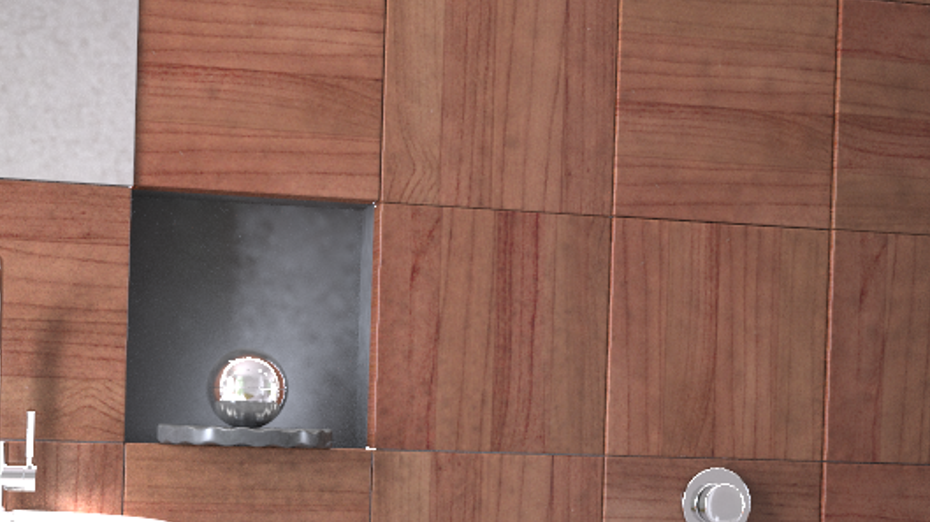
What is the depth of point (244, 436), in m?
1.96
